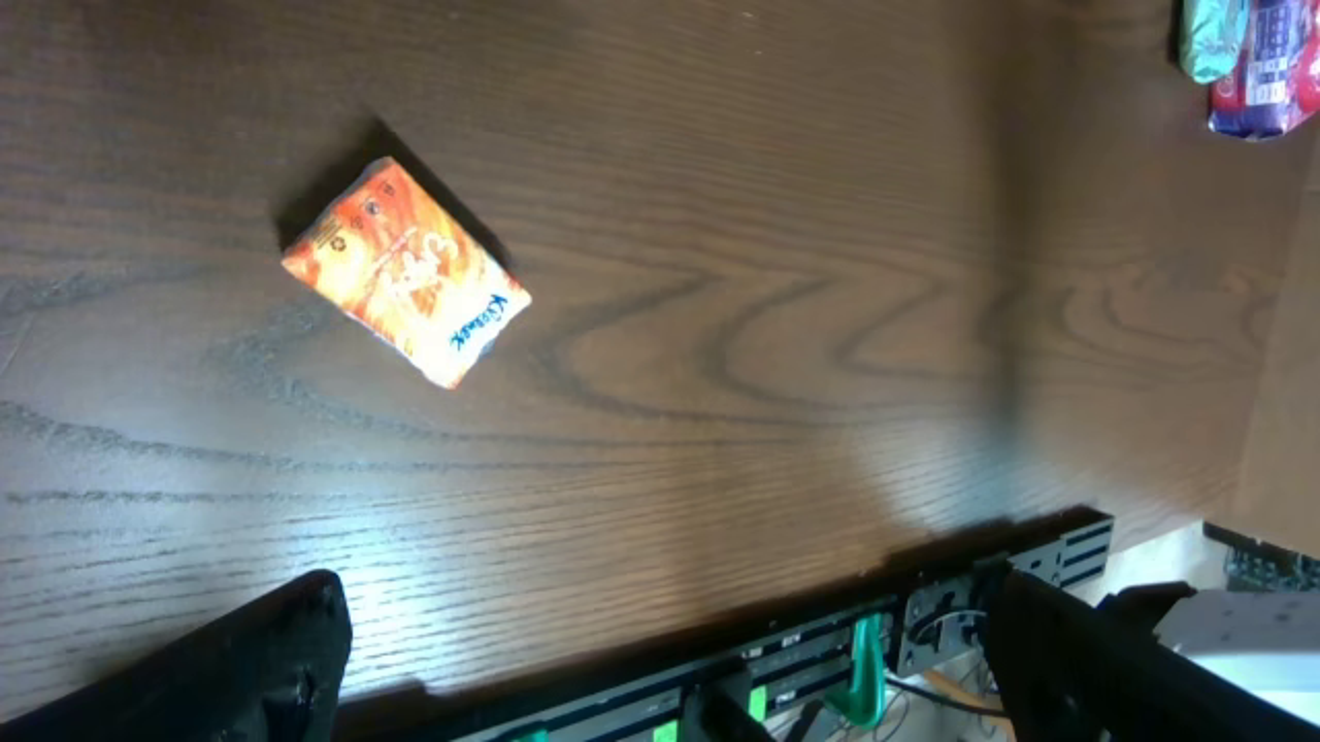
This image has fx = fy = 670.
Q: If the goal is to get the orange box at pixel <386, 256> nearer the photo's vertical midline, should I tap its left or right side?
A: Left
Q: If the wrist turned the camera away from the orange box at pixel <386, 256>, would it be turning left or right?
A: Right
